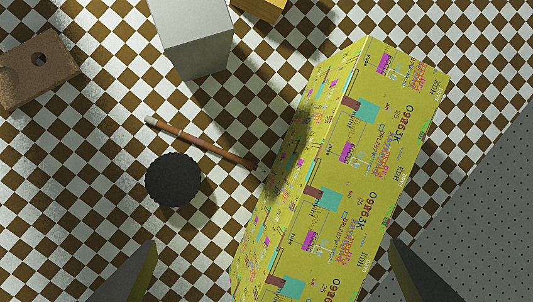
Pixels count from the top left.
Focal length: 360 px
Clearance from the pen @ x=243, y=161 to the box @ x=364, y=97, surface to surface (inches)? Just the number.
0.2

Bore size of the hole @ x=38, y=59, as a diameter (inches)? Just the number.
0.6

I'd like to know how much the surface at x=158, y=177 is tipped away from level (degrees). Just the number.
0

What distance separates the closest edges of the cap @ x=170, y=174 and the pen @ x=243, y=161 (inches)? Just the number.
0.6

